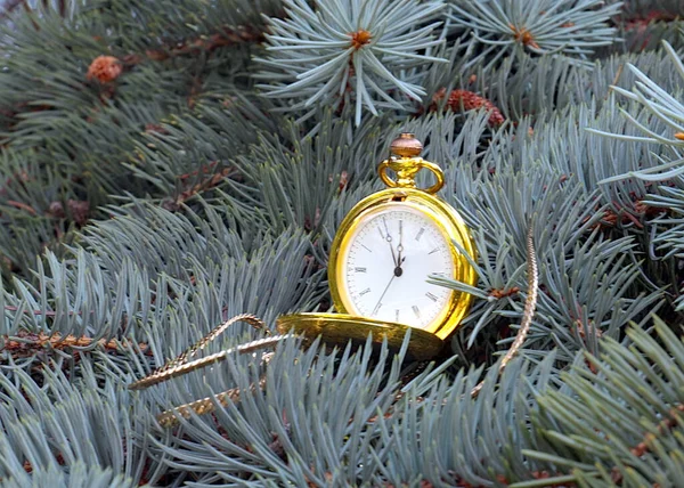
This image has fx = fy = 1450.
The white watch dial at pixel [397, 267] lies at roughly 17.1 inches from the camera.
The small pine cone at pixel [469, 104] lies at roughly 20.3 inches from the camera.
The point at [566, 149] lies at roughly 17.6 inches from the camera.
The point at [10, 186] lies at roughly 22.3 inches from the camera.
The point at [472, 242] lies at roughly 16.8 inches from the camera.
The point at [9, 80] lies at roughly 23.7 inches from the camera.
